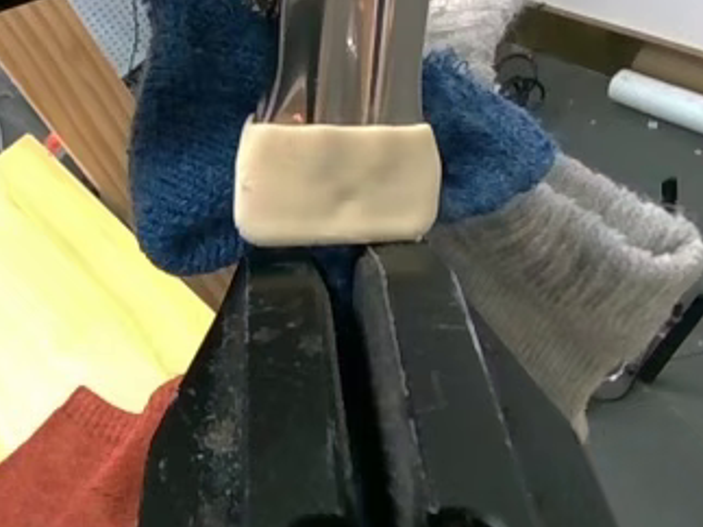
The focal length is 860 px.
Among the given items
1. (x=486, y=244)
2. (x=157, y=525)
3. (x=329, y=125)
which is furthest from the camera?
(x=486, y=244)

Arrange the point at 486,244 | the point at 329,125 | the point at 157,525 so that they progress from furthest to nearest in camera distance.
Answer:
1. the point at 486,244
2. the point at 329,125
3. the point at 157,525

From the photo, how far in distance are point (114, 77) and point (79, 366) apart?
6.12 inches

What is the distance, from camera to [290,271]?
0.285ft

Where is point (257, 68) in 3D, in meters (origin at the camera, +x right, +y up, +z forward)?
(-0.010, 0.022, 0.093)

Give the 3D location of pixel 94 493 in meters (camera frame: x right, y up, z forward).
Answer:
(-0.096, -0.085, 0.318)

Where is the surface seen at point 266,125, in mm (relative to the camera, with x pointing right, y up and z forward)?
(-9, 14, 85)

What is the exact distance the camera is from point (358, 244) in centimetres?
9.0

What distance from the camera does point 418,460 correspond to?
0.064 m

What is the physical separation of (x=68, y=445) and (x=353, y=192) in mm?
290

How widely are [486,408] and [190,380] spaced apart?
0.082 feet

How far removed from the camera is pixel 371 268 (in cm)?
8.7

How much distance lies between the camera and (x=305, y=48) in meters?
0.084

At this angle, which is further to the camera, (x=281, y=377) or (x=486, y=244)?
(x=486, y=244)

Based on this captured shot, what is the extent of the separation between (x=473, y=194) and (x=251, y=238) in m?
0.028

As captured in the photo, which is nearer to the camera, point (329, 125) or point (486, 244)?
point (329, 125)

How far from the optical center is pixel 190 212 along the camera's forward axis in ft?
0.314

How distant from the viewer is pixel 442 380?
0.070 metres

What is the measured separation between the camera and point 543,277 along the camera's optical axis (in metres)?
0.122

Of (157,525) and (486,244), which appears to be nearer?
(157,525)

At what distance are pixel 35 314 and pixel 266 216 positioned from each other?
1.168 ft

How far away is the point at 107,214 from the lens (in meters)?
0.444

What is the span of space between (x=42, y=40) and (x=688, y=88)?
0.952m
